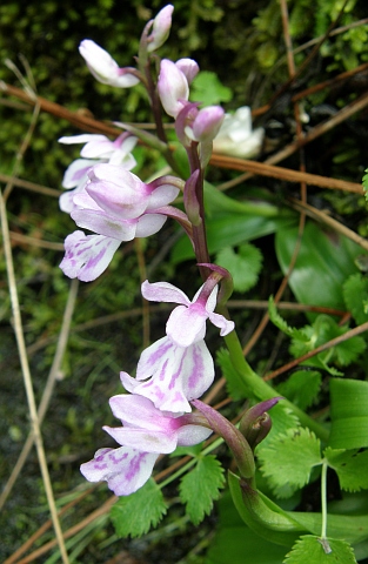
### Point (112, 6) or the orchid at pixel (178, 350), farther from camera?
Point (112, 6)

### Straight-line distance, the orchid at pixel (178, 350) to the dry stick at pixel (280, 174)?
2.9 in

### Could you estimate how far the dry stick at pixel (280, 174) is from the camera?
8.1 in

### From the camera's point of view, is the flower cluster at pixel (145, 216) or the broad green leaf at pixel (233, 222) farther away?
The broad green leaf

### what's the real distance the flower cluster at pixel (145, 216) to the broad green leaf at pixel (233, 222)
2.8 in

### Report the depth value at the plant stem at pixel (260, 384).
6.6 in

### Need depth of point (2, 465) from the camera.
8.8 in

